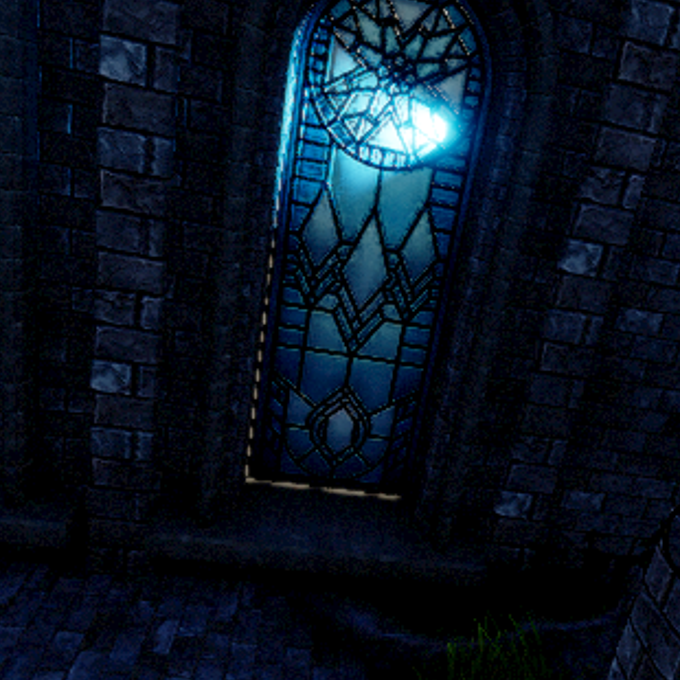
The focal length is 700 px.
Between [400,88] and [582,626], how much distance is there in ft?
13.7

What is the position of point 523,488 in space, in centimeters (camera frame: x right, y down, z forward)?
(144, 116, 521)

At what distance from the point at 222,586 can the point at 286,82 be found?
3645 mm

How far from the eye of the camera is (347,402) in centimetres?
551

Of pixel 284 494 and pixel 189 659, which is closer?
pixel 189 659

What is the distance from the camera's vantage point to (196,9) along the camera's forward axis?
175 inches

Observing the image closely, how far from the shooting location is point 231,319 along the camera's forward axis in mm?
4679

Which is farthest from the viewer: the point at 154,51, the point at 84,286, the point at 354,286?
the point at 354,286

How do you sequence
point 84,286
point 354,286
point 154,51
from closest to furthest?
point 154,51
point 84,286
point 354,286

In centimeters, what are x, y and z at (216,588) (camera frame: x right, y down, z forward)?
(-92, 194, 539)

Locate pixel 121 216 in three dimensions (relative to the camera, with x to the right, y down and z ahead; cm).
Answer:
(-130, -73, 469)

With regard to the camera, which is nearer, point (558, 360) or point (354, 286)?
point (558, 360)

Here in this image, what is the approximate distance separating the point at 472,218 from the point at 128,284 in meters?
2.35

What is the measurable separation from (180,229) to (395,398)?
6.49ft

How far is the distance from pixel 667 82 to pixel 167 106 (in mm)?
3078

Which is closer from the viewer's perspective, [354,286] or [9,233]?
[9,233]

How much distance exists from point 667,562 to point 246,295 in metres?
3.17

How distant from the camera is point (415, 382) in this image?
17.9ft

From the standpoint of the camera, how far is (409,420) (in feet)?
18.2

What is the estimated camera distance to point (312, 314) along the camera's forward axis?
5325 mm

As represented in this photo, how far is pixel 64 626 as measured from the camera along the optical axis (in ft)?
15.9

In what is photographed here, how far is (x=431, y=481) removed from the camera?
17.1 feet

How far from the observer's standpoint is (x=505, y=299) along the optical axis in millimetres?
4591
